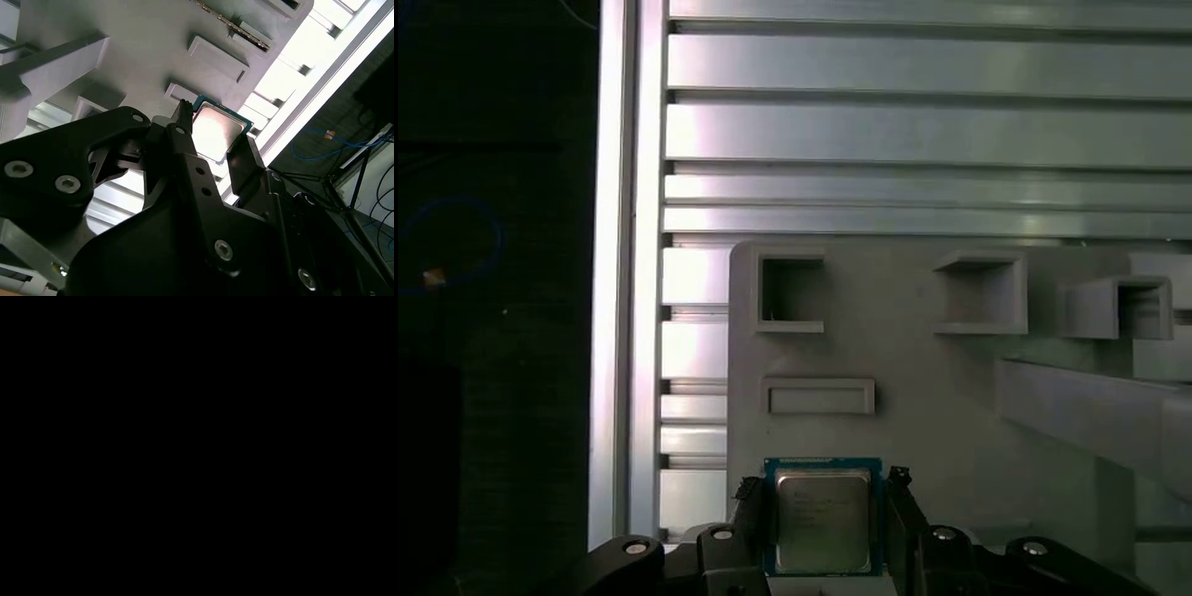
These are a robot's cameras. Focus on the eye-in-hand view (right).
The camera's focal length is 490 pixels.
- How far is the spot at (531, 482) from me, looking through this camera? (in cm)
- 110 centimeters
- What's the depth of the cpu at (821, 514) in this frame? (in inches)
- 6 inches
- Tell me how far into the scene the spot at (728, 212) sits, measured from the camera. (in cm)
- 27 centimeters
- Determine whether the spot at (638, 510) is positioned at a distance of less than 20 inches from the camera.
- yes
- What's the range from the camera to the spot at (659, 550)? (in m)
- 0.11 meters
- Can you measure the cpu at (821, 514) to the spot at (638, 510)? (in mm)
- 154 millimeters
